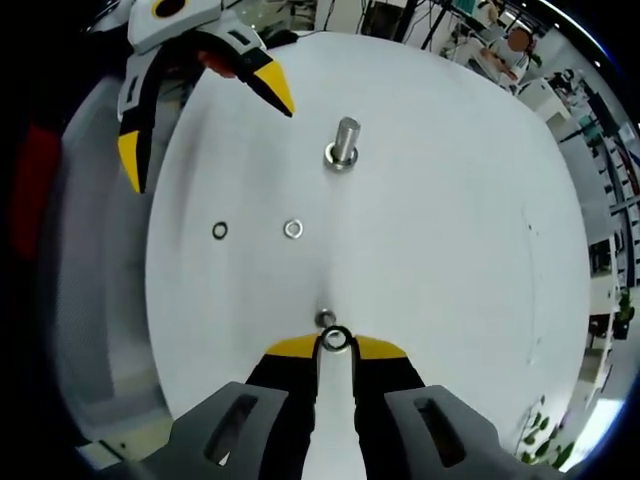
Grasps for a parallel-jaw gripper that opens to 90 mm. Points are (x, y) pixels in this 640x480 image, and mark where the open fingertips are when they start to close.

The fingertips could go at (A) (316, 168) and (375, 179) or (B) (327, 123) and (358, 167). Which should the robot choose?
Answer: B

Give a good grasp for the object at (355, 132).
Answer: [[317, 137], [372, 150]]

